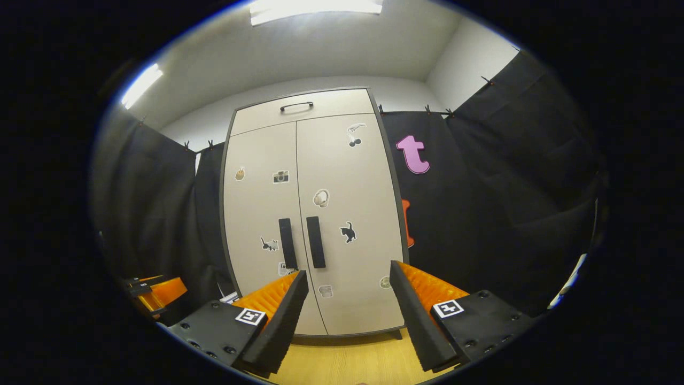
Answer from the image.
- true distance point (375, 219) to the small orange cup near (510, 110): Small orange cup not found
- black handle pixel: (296, 106)
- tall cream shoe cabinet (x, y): (320, 160)
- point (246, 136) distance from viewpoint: 49.7 centimetres
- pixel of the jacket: Not found
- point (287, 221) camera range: 40.8 centimetres
